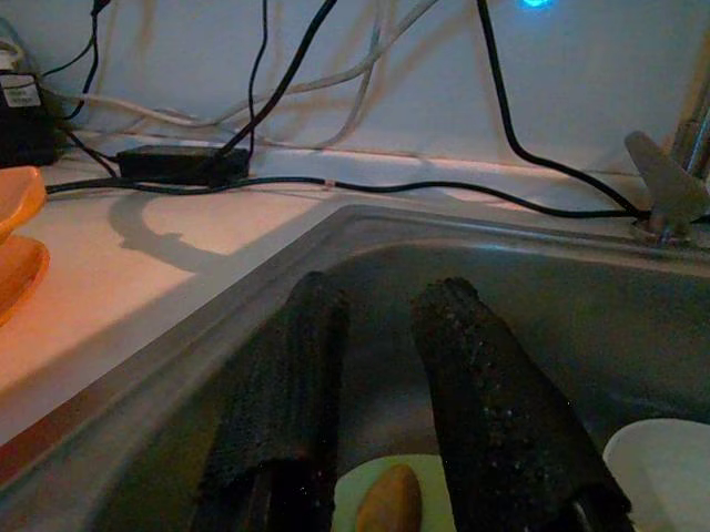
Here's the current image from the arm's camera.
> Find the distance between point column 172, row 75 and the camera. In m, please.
It's roughly 0.485 meters from the lens.
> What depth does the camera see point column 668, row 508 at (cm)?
It's 28.7 centimeters away.
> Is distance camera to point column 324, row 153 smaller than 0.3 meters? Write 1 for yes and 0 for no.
0
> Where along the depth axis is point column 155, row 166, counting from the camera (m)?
About 0.470 meters.
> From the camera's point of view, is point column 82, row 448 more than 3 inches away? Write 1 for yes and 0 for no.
1
